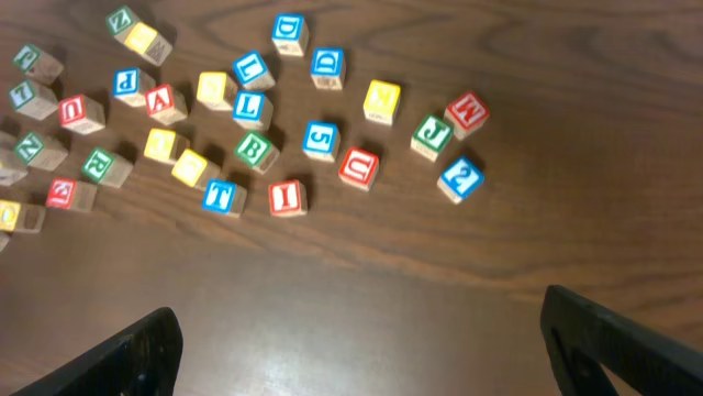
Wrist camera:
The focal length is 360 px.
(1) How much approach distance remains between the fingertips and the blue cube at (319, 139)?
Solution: Approx. 26.9 cm.
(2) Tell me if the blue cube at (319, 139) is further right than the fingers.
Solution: No.
